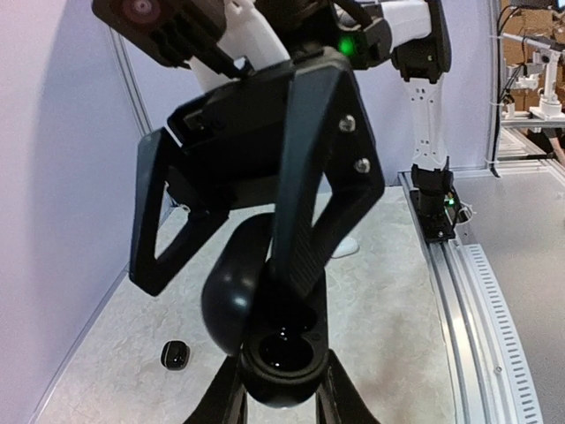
**Is the spot at column 529, row 308 at a shallower depth than the spot at column 131, row 215?**
Yes

**Work out how far the spot at column 286, row 346 is from the spot at column 124, row 381.**
About 52.1 cm

**Compare the spot at column 124, row 381 with the spot at column 368, row 56: which one is closer to the camera?**
The spot at column 368, row 56

**What is the Euclidean distance between the spot at column 222, row 314 and the spot at column 320, row 368?**
About 3.0 cm

**What's the z-distance of the spot at column 222, row 314 from the camera?**
About 7.7 cm

**Find the distance between the spot at column 286, row 346 and the camera.**
About 7.9 cm

**Find the depth of the spot at column 320, row 368.**
About 7.2 cm

